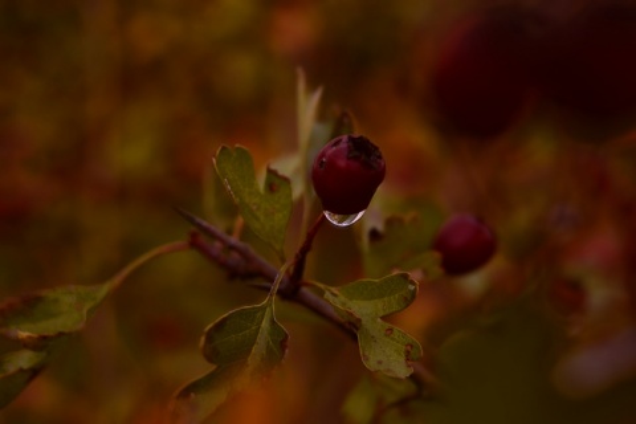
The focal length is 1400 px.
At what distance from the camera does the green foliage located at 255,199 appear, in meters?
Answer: The camera is 0.187 meters from the green foliage located at 255,199.
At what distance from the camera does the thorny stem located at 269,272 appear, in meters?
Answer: The camera is 0.192 meters from the thorny stem located at 269,272.
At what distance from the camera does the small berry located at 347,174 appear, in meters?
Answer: The camera is 0.175 meters from the small berry located at 347,174.
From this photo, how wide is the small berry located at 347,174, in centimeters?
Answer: Probably around 1.0 centimeters.
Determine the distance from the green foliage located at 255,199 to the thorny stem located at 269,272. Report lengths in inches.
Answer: Around 0.4 inches.
